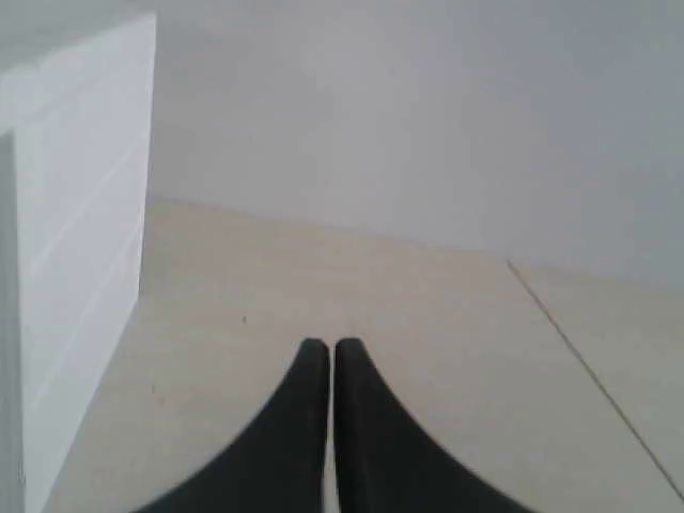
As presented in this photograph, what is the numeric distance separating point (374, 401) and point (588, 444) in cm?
43.1

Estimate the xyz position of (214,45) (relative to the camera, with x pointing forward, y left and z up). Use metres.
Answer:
(0.591, 0.141, 0.211)

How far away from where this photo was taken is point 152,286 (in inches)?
19.55

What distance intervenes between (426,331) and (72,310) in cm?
34.8

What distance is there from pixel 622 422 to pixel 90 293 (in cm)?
45.4

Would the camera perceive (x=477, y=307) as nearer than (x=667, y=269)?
Yes

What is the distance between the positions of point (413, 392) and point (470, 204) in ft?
1.121

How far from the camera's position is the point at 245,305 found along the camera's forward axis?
50.5cm

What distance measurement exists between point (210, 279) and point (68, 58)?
33.3cm

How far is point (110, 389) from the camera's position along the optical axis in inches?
14.75

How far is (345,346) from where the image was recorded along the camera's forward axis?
116mm

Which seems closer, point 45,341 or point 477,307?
point 45,341

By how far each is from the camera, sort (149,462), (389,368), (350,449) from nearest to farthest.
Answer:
(350,449)
(149,462)
(389,368)

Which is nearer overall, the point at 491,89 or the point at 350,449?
the point at 350,449

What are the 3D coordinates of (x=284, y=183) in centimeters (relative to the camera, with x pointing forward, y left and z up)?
(67.9, 7.2, 6.7)

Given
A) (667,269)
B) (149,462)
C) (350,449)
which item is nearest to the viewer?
(350,449)

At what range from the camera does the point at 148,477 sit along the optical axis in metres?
0.321

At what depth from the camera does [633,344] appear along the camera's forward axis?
61.6cm

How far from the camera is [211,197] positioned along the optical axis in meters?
0.680

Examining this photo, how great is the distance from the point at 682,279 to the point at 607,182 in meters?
0.219

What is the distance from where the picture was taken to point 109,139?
300mm

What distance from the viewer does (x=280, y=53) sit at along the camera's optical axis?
0.601 m

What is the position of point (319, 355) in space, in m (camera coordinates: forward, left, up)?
(0.107, 0.004, -0.024)
